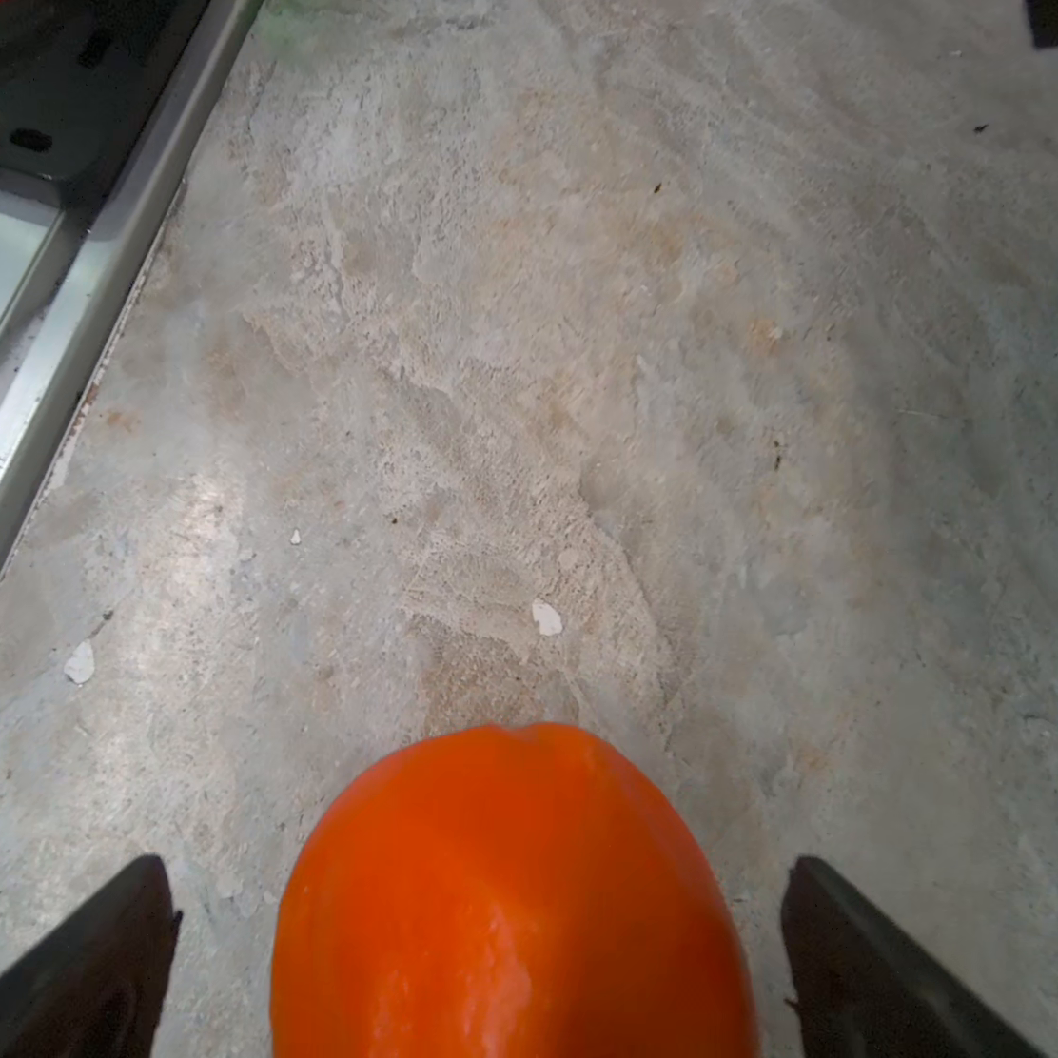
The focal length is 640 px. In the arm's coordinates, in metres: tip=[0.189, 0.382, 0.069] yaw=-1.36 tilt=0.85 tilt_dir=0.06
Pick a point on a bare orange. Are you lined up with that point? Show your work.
Bare orange: pixel (509, 926)
Going straight down, the gripper lands at: (470, 887)
Gap right in the image ≈ 0.001 m
Gap up in the image ≈ -0.001 m
Image right, in the arm's axes = (cos(yaw), sin(yaw)) = (cos(-1.36), sin(-1.36)) = (0.209, -0.978)
Image up, in the arm's axes = (-sin(yaw), cos(yaw)) = (0.978, 0.209)
Move = gap right × image right + gap up × image up = 0.001 × (0.209, -0.978) + (-0.001) × (0.978, 0.209) = (-0.001, -0.001) m
Target = tip + move = (0.189, 0.382) + (-0.001, -0.001) = (0.188, 0.381) m
Length of the move = √((-0.001)² + (-0.001)²) = 0.001 m
Lined up (within 0.02 m)? 0.001 < 0.02, so yes
